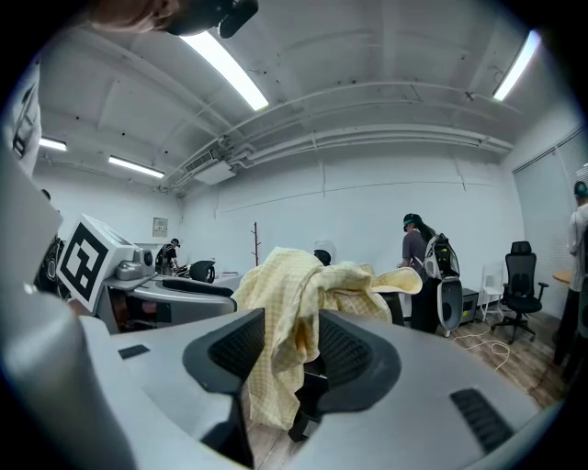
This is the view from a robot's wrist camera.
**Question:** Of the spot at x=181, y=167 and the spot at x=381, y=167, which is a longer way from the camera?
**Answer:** spot at x=181, y=167

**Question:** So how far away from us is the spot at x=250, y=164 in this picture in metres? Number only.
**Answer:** 2.22

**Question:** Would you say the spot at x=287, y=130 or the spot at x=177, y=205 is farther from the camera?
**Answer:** spot at x=177, y=205

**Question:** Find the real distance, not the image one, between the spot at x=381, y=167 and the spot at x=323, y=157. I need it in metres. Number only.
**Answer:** 0.97

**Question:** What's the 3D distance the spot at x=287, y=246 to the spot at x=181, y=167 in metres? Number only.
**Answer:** 2.93

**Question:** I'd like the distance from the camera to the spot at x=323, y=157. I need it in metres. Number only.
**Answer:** 2.17

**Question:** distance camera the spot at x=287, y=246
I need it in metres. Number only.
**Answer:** 2.29

